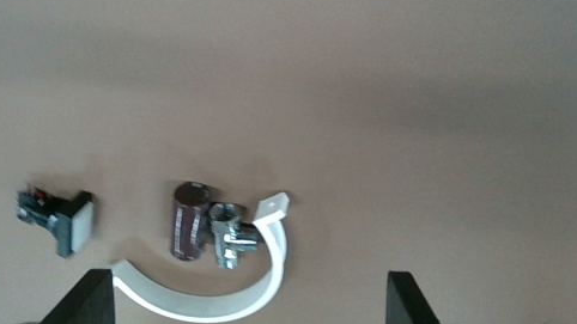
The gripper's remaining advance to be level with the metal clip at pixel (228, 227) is 20 centimeters.
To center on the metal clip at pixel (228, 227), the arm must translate left.
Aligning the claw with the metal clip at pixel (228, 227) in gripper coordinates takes 3 centimeters left and 4 centimeters down.
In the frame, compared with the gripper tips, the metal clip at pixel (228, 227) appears higher.
